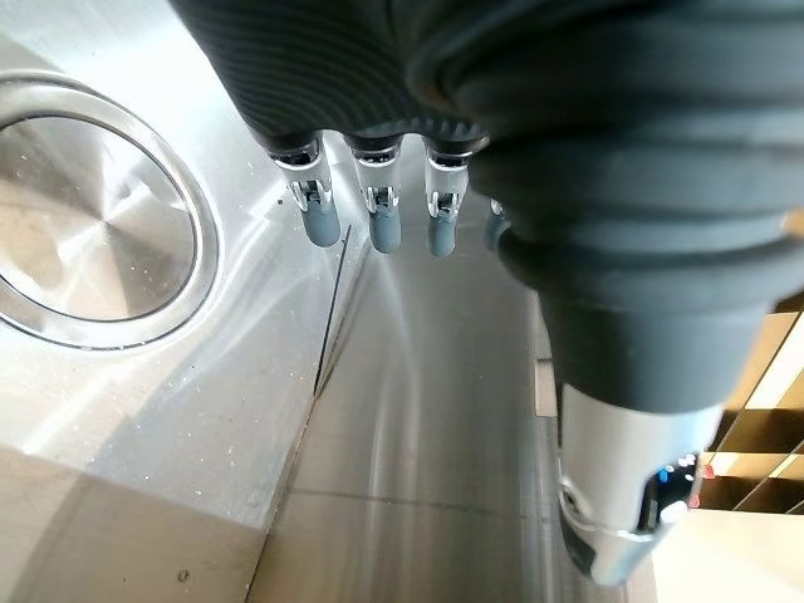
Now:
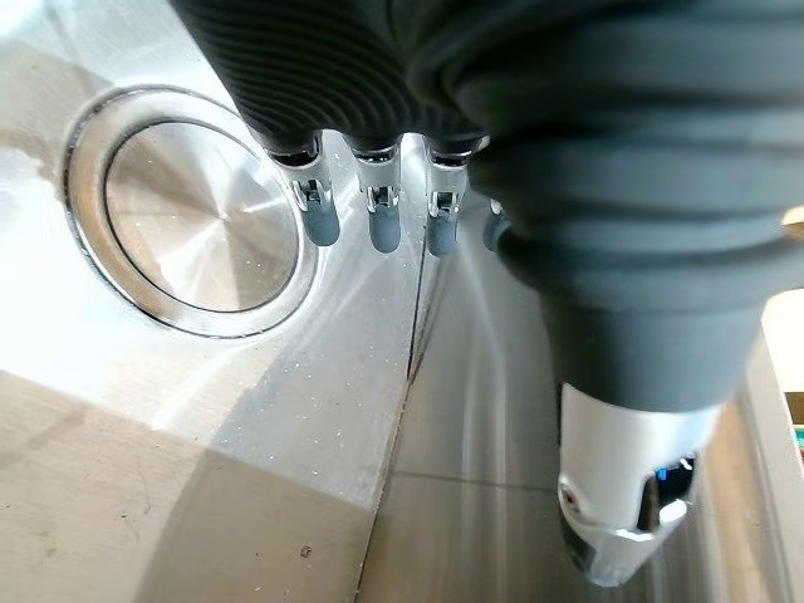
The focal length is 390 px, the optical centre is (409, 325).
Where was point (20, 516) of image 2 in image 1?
out of view
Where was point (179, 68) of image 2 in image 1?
[67, 60]
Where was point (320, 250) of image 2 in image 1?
[222, 260]
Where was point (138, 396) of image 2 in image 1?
out of view
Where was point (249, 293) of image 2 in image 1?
[132, 301]
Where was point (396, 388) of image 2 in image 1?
[300, 403]
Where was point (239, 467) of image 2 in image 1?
[107, 489]
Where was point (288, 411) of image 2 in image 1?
[171, 428]
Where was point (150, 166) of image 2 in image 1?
[22, 161]
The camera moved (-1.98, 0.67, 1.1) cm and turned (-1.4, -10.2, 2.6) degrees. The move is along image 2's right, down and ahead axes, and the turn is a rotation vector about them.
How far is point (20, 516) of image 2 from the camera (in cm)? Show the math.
Match in image 1: out of view, so can't triangulate
Estimated depth ≈ 15.0 cm
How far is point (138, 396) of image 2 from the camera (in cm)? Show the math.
Match in image 1: out of view, so can't triangulate
Estimated depth ≈ 19.1 cm
